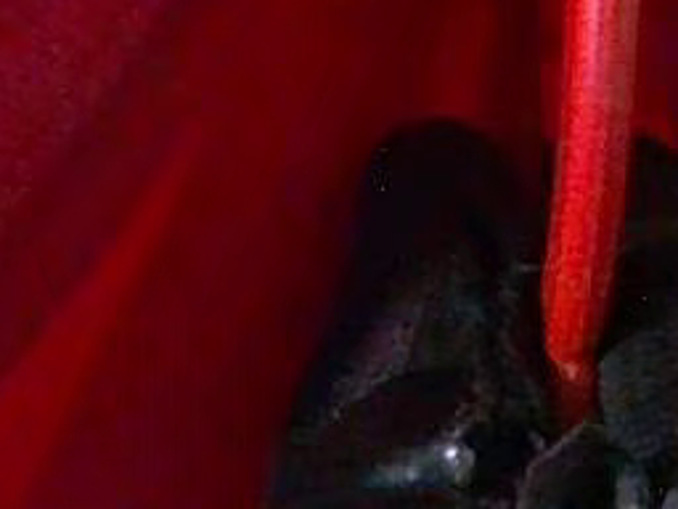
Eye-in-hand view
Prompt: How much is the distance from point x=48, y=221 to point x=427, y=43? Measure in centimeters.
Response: Approx. 3.7 centimeters

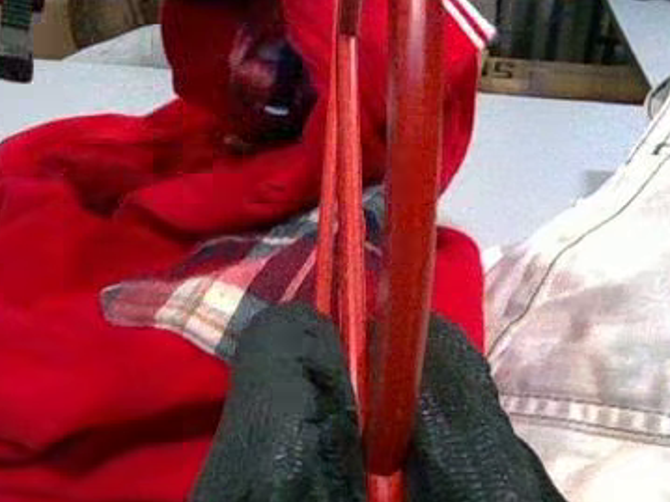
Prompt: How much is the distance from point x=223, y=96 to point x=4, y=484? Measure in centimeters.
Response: Approx. 15.9 centimeters

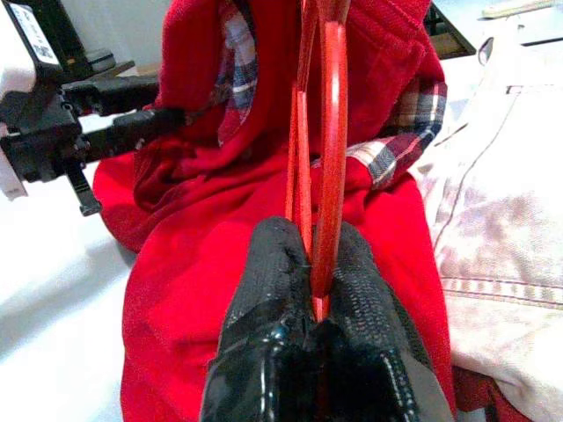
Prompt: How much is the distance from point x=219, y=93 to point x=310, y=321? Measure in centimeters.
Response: Approx. 19.2 centimeters

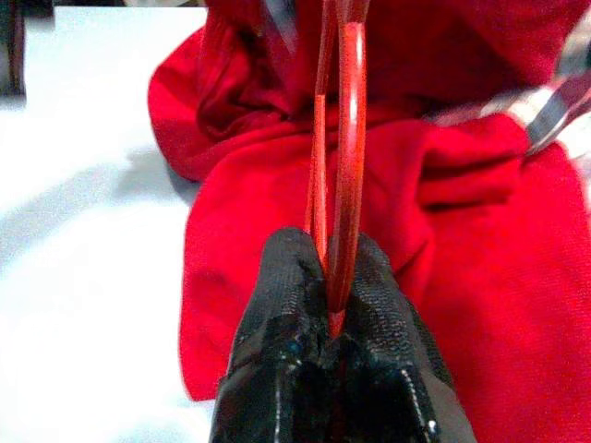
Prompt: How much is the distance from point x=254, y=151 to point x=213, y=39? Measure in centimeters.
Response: Approx. 7.9 centimeters

